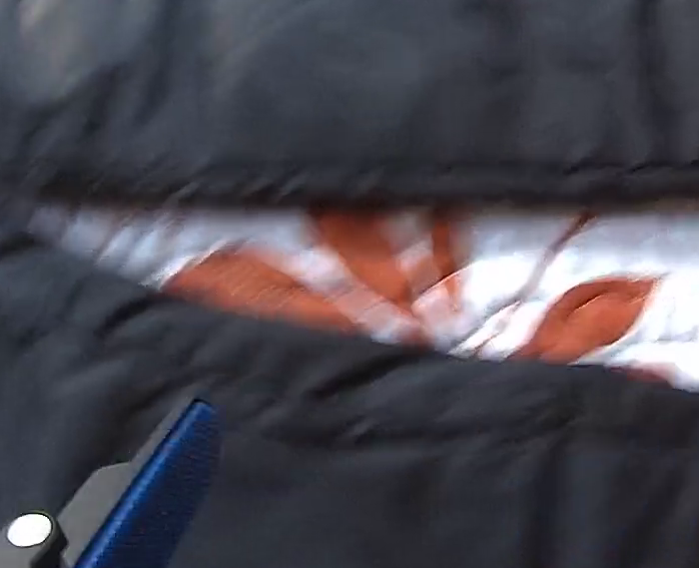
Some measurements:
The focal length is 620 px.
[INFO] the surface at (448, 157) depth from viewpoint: 7.2 in
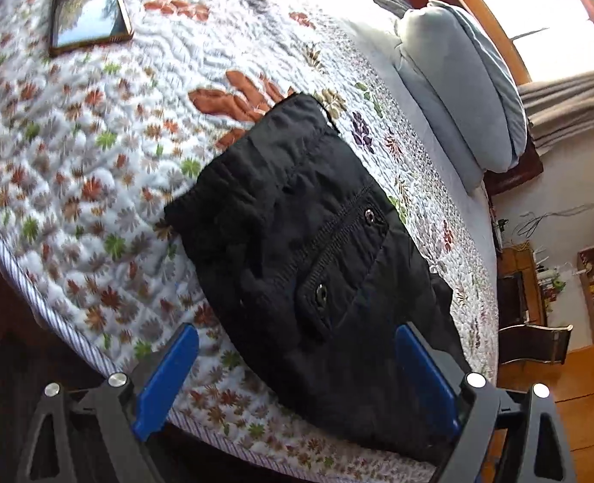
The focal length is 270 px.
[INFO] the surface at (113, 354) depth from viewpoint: 4.2 in
